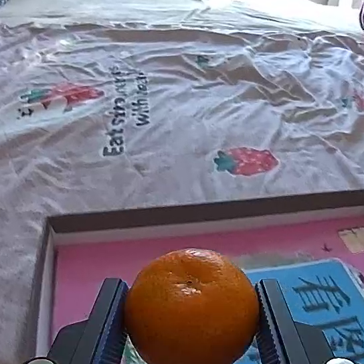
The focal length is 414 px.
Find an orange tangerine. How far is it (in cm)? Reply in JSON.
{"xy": [192, 312], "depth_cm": 10.1}
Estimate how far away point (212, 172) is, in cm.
43.3
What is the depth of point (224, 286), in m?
0.107
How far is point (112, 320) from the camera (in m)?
0.100
